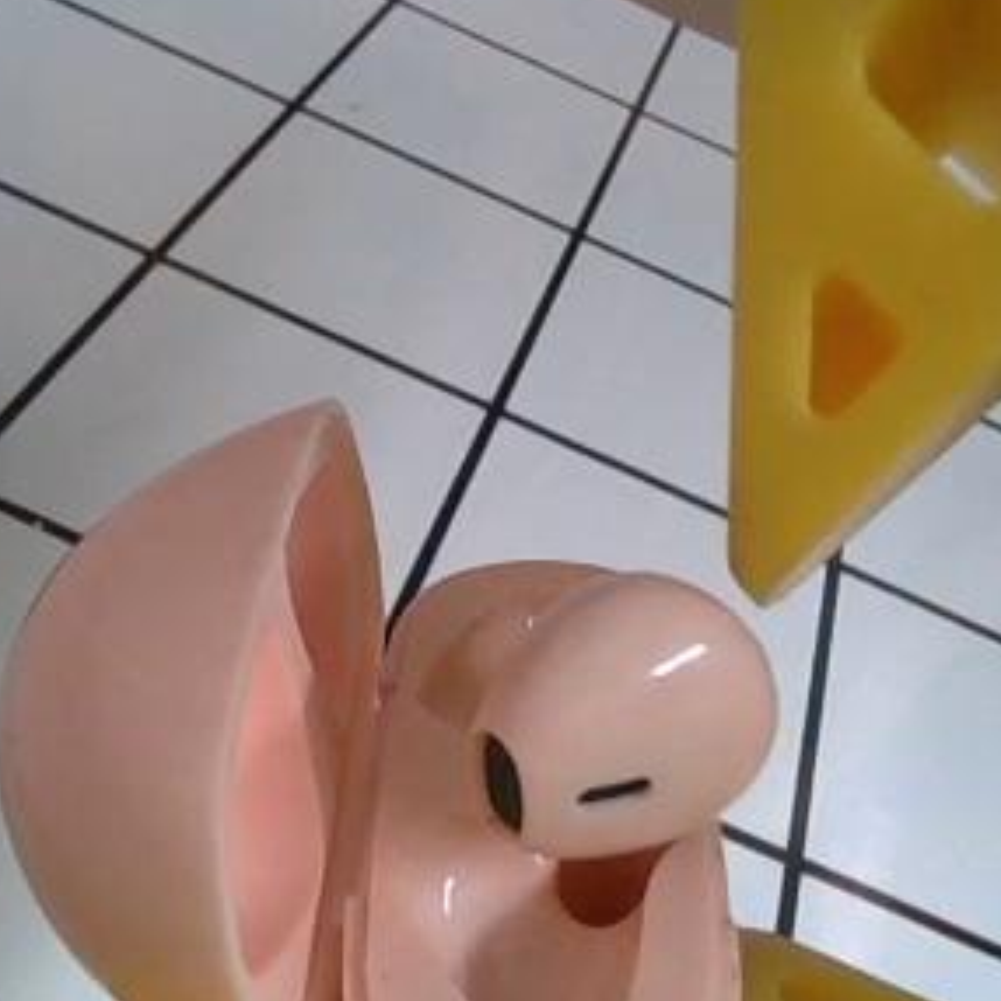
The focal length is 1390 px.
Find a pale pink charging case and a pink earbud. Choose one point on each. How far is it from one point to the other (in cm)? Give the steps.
Pale pink charging case: pixel (351, 834), depth ≈ 7.9 cm
Pink earbud: pixel (624, 722), depth ≈ 6.7 cm
Offset in the image plane ≈ 1.7 cm
Depth offset = 7.9 - 6.7 = 1.2 cm
Total distance = √(offset in the image plane² + depth offset²) = √(1.7² + 1.2²) = 2.1 cm
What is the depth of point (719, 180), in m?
0.50
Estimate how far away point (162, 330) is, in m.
0.35
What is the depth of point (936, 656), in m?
0.36
